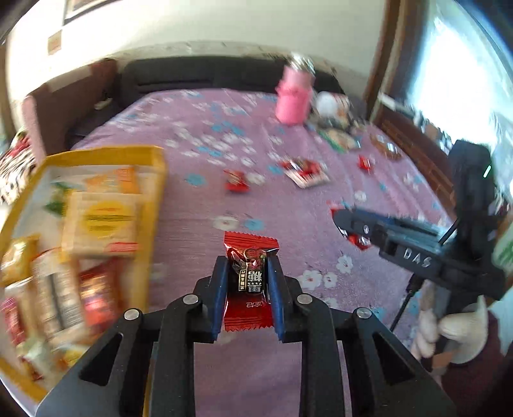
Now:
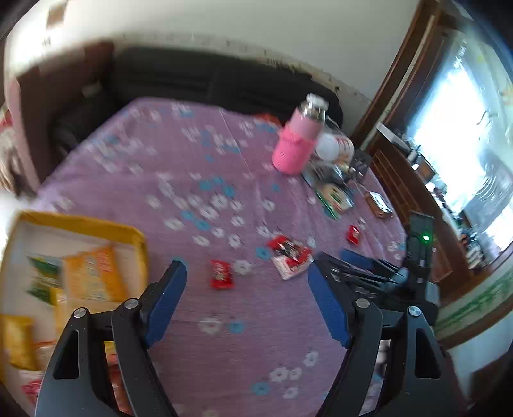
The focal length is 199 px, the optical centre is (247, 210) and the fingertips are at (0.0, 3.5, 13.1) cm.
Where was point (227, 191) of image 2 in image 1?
[236, 131]
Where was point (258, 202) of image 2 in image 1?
[266, 137]
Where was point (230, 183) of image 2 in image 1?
[239, 126]
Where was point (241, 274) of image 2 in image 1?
[256, 183]
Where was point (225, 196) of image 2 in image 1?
[235, 134]
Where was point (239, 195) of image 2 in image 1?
[248, 134]
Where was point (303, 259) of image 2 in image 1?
[316, 172]
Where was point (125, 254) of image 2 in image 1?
[145, 173]
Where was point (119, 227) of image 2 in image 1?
[141, 147]
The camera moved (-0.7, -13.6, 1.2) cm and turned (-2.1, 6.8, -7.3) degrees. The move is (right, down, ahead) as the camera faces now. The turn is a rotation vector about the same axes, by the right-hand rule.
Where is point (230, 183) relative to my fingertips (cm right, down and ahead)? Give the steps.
Match in image 1: (239, 126)
Lens distortion: too large to triangulate
Depth by eye ≈ 34.7 cm
Right of the camera ≈ -2.9 cm
Down from the camera ≈ -4.9 cm
Offset = (right, down, depth) - fingertips = (-2.9, -4.9, 34.7) - (0.0, 3.5, 13.1) = (-2.9, -8.4, 21.6) cm
Between the fingers? no
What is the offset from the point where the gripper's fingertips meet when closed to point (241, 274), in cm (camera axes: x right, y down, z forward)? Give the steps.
Match in image 1: (256, 183)
Lens distortion: small
Without the rotation = (256, 183) rotated by (2.1, -6.8, 7.3) degrees = (236, 175)
Disparity in y = 175 - 274 = -99 px
Pixels from centre = 175 - 210 = -35 px
Depth = (focal length · move down - pixels from centre · move ahead) / disparity = (199 · (-13.6) - (-35) · 1.2) / (-99) = (-2706.4 - (-42)) / (-99) = -2664.4 / (-99) = 26.9 cm
Right of the camera ≈ -0.7 cm
Down from the camera ≈ 9.0 cm
Offset = (right, down, depth) - fingertips = (-0.7, 9.0, 26.9) - (0.0, 3.5, 13.1) = (-0.7, 5.5, 13.8) cm
Between the fingers? no
